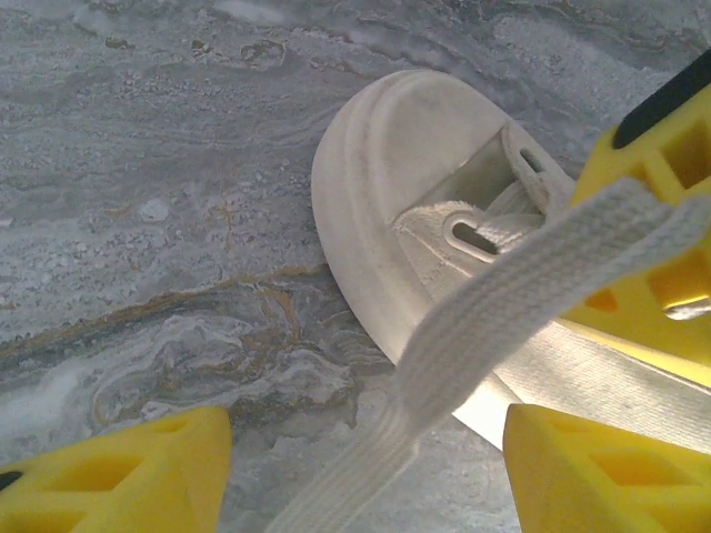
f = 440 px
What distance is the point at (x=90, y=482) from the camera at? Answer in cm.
Looks like 7.1 cm.

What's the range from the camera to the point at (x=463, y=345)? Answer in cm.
That's 8.7 cm.

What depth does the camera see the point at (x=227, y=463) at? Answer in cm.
Approximately 9.4 cm.

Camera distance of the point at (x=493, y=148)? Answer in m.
It's roughly 0.157 m from the lens.

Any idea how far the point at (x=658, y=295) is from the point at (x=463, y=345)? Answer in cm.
Roughly 3.7 cm in a straight line.

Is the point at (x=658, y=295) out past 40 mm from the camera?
yes

